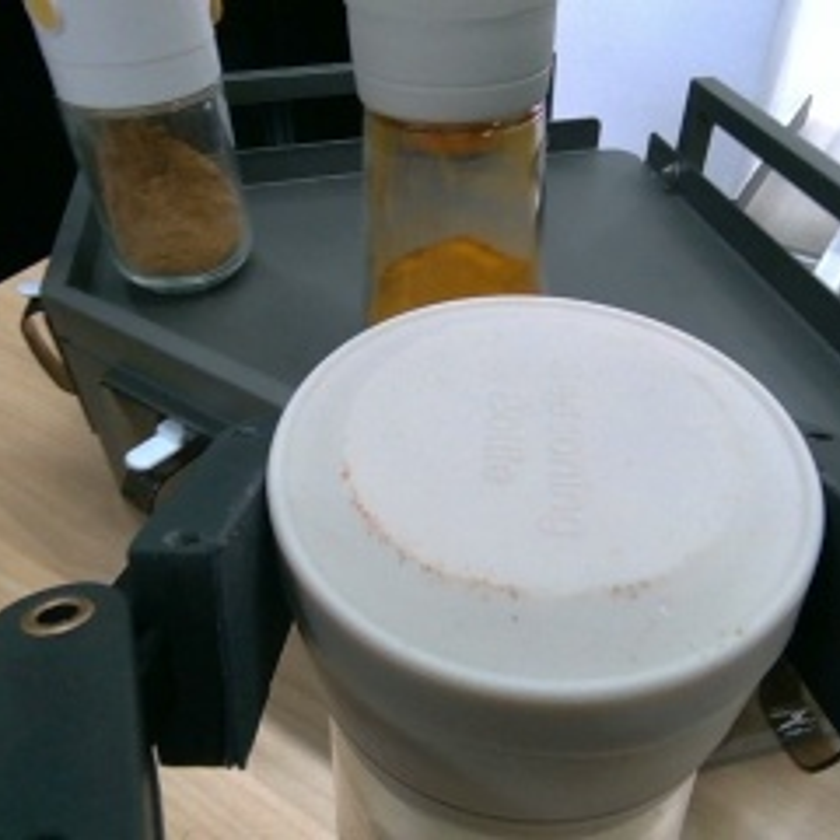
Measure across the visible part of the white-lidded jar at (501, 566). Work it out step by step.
Physical size ≈ 4.9 cm
Edges: (288, 566), (813, 566)
Size in the image = 813 - 288 = 525 px
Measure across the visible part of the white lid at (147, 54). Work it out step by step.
Physical size ≈ 5.5 cm
Edges: (43, 54), (215, 54)
Size in the image = 215 - 43 = 172 px
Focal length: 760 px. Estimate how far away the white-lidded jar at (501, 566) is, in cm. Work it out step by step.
Distance = focal length · physical size / size in the image = 760 · 4.9 / 525 = 7.1 cm
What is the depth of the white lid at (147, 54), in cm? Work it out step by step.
Distance = focal length · physical size / size in the image = 760 · 5.5 / 172 = 24.3 cm
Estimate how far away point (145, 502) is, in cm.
27.2
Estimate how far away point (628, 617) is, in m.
0.065
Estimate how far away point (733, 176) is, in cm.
199.7
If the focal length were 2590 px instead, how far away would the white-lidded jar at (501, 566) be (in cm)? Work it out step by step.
Distance = focal length · physical size / size in the image = 2590 · 4.9 / 525 = 24.2 cm
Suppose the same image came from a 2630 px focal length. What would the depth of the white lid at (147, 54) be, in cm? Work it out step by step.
Distance = focal length · physical size / size in the image = 2630 · 5.5 / 172 = 84.1 cm
